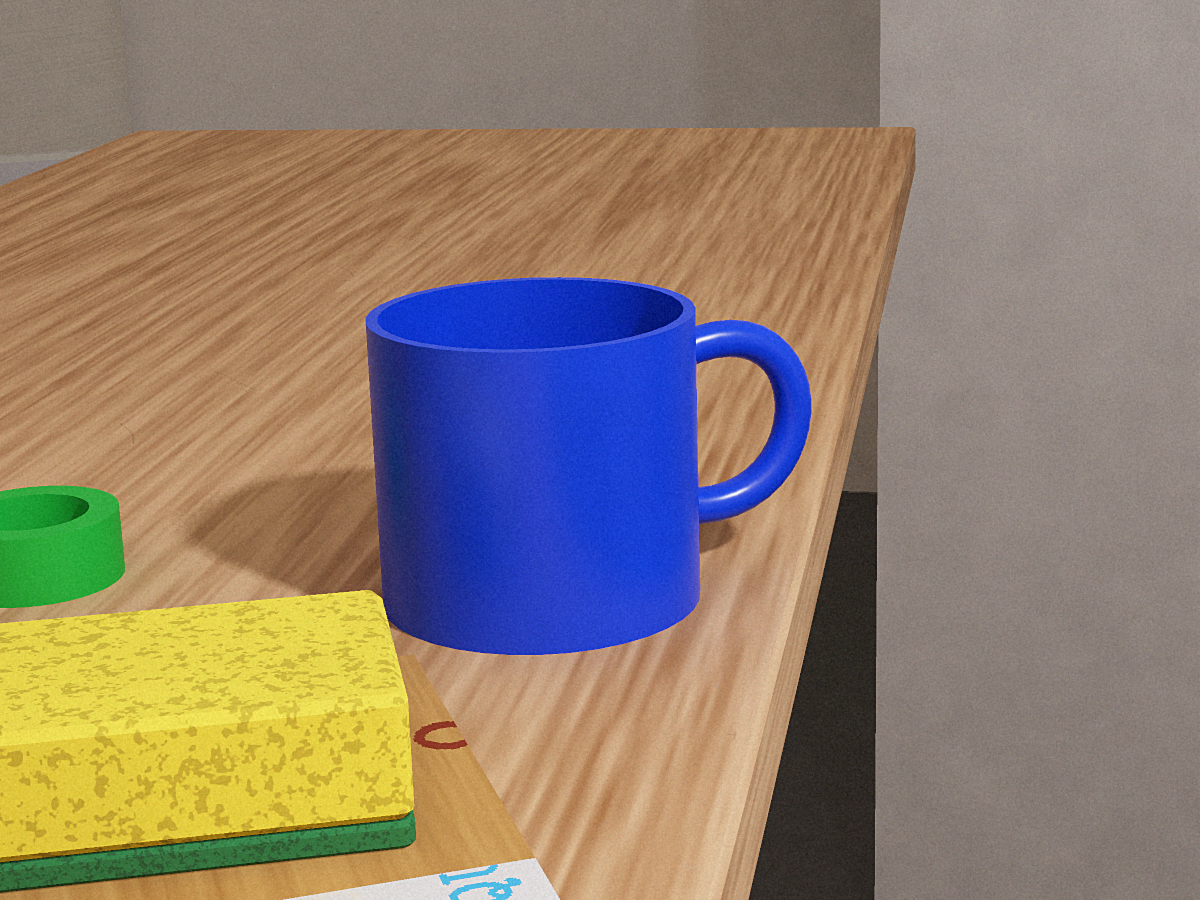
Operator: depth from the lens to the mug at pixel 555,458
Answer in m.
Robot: 0.53 meters
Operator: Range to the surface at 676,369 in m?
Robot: 0.54 meters
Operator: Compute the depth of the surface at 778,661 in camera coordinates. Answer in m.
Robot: 0.53 meters
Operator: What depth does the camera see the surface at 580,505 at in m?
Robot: 0.53 meters
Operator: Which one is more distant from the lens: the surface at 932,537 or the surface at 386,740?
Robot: the surface at 932,537
